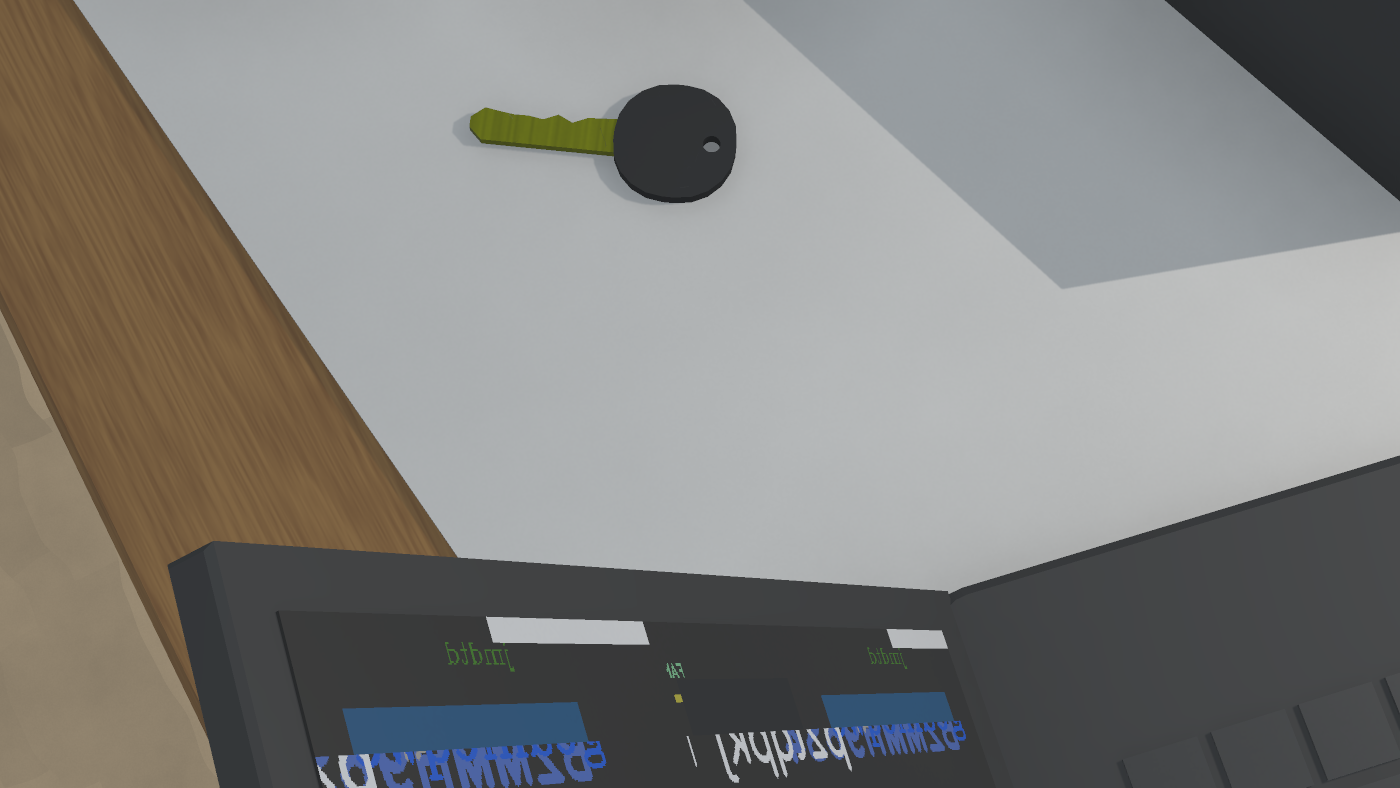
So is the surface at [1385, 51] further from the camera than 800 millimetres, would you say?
no
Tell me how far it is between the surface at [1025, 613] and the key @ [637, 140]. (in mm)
137
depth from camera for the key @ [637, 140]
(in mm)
481
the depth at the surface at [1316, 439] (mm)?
464
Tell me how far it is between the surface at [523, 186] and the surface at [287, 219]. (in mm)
53
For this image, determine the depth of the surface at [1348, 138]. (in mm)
479
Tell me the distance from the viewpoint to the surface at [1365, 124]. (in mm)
470
